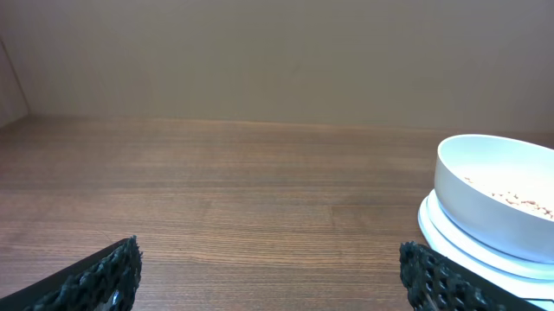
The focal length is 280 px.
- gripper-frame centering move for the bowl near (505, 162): 11.2 inches right, 3.5 inches down.
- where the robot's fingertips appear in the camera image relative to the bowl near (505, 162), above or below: Below.
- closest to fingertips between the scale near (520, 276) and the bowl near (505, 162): The scale.
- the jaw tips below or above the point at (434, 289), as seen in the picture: Above.
